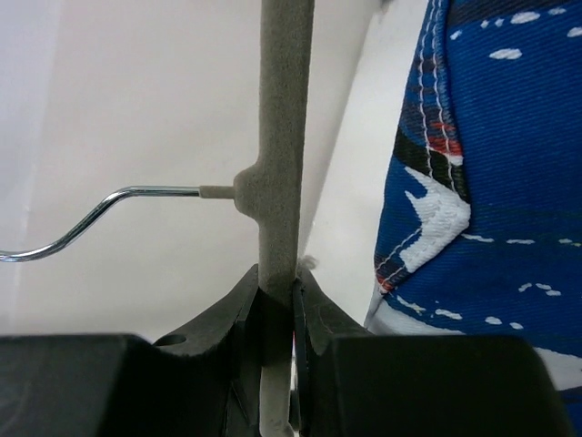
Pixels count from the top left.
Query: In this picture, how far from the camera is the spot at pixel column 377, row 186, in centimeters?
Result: Around 58.4 cm
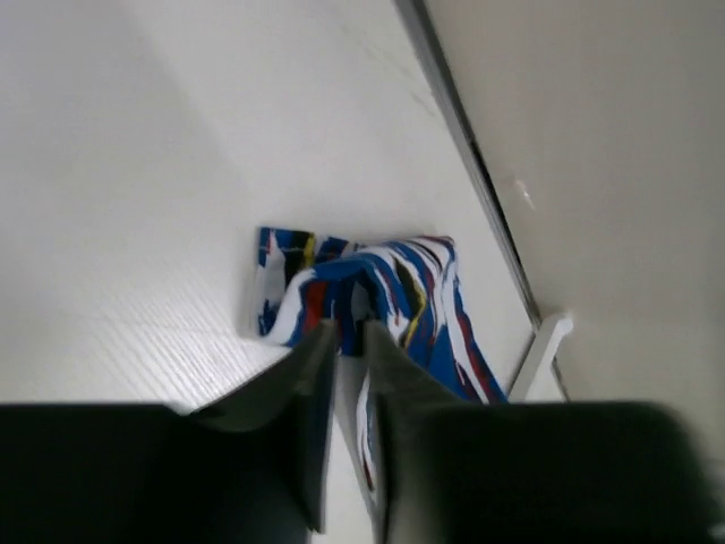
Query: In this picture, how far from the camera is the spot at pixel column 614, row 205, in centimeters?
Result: Around 47.6 cm
